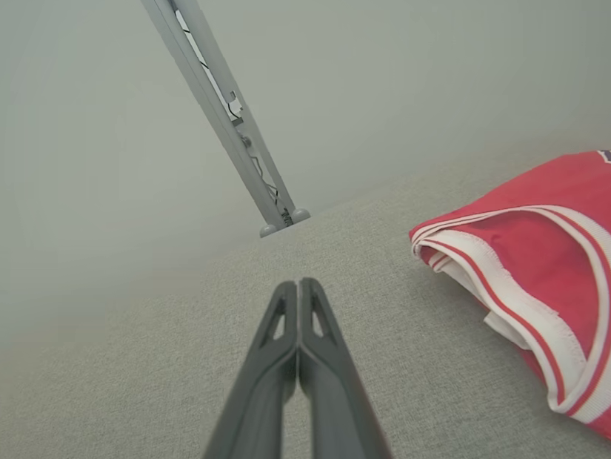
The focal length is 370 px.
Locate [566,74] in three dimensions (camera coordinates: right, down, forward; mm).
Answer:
(484, -286, 702)

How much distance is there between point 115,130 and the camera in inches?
25.85

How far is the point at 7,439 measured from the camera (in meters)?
0.327

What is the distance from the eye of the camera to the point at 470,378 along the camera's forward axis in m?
0.214

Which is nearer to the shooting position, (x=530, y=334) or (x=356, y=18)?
(x=530, y=334)

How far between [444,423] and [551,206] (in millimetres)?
138

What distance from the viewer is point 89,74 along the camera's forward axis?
61.1 centimetres

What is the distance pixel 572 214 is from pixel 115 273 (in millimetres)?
821

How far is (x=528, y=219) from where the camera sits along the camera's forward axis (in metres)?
0.215

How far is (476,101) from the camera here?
0.712m

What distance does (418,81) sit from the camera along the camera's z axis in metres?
0.682

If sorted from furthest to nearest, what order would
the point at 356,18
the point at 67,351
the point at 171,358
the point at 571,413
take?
the point at 356,18
the point at 67,351
the point at 171,358
the point at 571,413

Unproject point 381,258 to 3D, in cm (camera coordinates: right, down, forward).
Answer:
(6.8, 2.7, 33.5)

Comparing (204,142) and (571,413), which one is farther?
(204,142)

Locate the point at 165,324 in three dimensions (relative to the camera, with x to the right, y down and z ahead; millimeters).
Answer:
(-151, 102, 384)

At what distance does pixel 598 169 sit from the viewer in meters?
0.237

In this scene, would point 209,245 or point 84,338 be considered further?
point 209,245

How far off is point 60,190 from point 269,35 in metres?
0.483

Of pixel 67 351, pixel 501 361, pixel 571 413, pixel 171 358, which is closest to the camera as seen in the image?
pixel 571 413

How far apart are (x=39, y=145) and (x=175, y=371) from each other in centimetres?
56.6

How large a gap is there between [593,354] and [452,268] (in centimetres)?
8.4

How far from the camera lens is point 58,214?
27.97 inches

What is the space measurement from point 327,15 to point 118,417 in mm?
632
